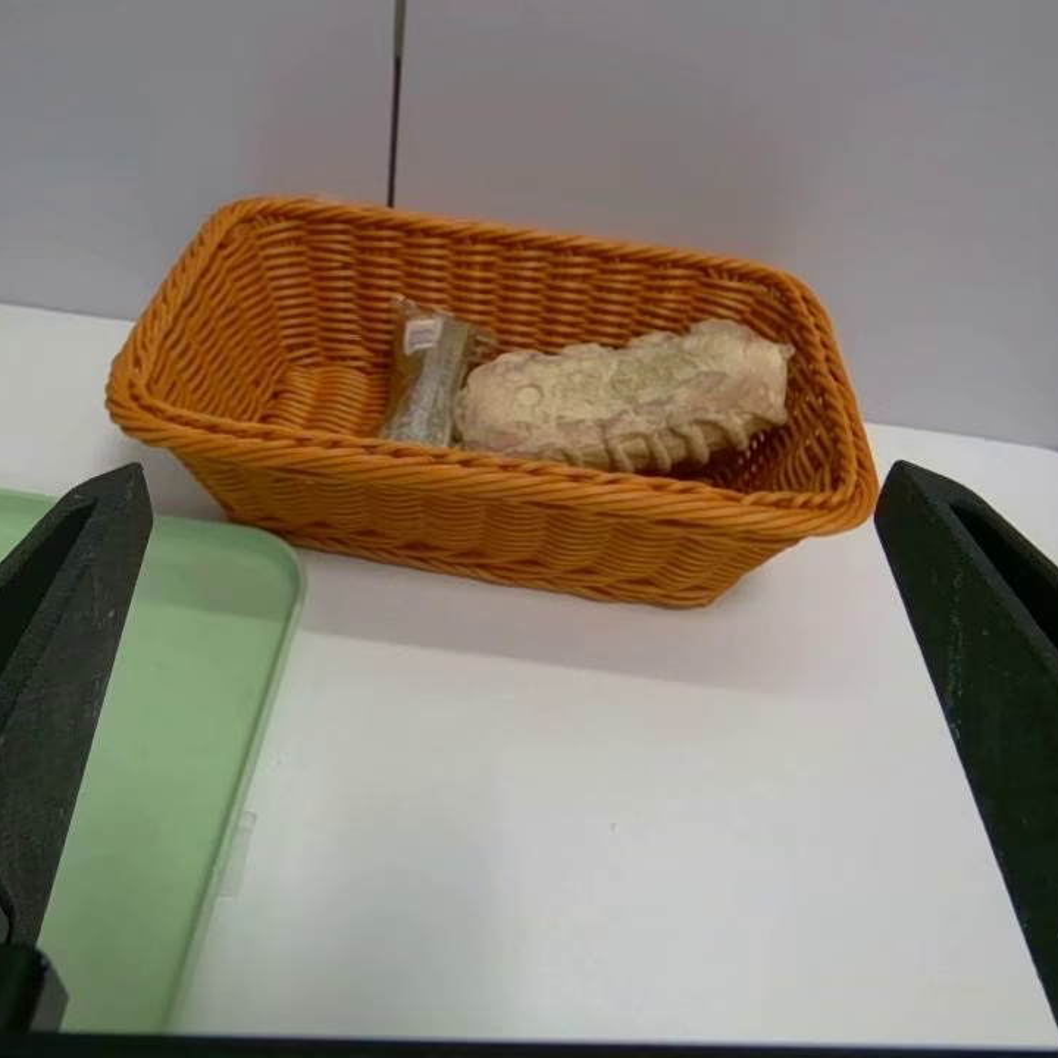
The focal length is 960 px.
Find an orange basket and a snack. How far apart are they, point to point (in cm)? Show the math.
Orange basket: pixel (247, 387), depth ≈ 46.8 cm
Snack: pixel (645, 406), depth ≈ 41.4 cm
Difference across the image ≈ 18.3 cm
Depth difference = 46.8 − 41.4 = 5.4 cm
Distance = √(difference across the image² + depth difference²) = √(18.3² + 5.4²) = 19.1 cm
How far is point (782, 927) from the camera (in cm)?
32.2
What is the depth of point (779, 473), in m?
0.408
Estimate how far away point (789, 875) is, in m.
0.336
